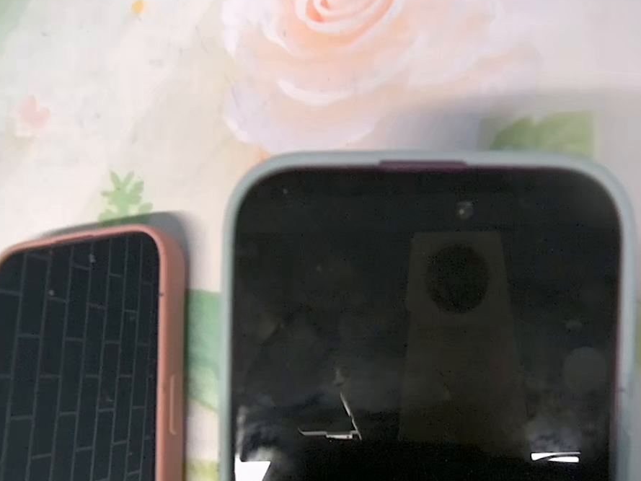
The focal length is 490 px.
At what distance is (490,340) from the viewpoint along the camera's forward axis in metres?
0.08

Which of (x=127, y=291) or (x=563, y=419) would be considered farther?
(x=127, y=291)

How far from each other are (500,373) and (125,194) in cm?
16.7

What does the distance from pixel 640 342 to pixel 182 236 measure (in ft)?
0.51

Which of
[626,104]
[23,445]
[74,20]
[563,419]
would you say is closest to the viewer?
[563,419]

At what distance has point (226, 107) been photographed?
0.645 feet

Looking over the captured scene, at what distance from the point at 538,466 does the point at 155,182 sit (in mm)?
168

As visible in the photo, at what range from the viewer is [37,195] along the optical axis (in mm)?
219

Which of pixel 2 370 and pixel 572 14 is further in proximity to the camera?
pixel 2 370

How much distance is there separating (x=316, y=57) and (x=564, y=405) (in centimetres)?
15.0

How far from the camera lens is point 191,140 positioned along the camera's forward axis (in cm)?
19.9

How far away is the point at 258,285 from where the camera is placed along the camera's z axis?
0.09m

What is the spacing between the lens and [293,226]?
91 mm

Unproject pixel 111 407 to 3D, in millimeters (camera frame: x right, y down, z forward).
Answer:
(-66, 52, 168)

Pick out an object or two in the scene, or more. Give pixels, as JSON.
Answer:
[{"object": "pale-cased phone", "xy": [425, 328]}]

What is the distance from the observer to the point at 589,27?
0.15 m

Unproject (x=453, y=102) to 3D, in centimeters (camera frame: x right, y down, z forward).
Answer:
(4.6, -4.3, 16.3)

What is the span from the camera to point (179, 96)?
20.6 centimetres
